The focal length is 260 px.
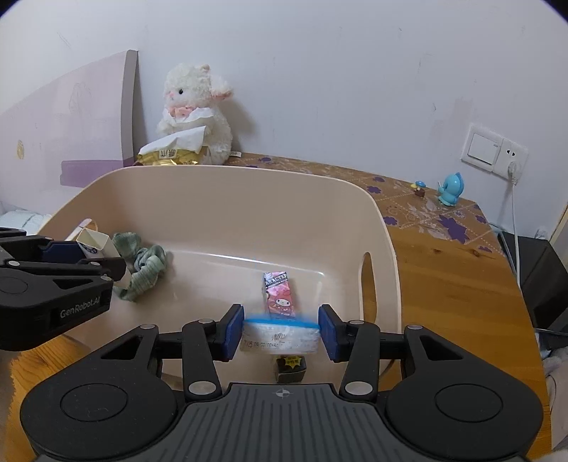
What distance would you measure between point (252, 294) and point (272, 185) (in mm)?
114

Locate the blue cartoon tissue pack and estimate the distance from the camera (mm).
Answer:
(280, 336), 127 mm

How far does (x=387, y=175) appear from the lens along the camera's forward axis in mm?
526

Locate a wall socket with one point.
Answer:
(512, 157)

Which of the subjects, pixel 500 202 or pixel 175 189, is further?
pixel 500 202

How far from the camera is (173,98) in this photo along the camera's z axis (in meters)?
0.42

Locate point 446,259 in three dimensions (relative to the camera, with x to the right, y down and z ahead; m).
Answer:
(0.241, 0.014, 0.339)

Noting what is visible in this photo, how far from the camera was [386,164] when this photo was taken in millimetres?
511

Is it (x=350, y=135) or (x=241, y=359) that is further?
(x=350, y=135)

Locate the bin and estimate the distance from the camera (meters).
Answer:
(213,185), 0.261 meters

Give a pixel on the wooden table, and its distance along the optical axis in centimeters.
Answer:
(454, 284), 30.3 centimeters

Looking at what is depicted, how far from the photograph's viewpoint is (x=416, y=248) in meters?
0.35

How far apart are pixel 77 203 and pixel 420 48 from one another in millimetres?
584

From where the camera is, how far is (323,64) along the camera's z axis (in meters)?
0.41

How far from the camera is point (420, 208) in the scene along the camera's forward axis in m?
0.44

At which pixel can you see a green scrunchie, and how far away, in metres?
(147, 265), 0.265 metres

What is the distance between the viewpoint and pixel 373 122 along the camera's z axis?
46.4 cm

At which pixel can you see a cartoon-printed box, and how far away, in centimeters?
(280,297), 25.0 centimeters

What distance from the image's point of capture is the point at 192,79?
400mm

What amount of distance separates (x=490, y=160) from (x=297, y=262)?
490 millimetres

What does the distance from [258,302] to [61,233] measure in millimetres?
220

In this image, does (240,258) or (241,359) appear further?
(240,258)

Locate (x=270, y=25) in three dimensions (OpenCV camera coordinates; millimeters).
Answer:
(-25, -436, 379)
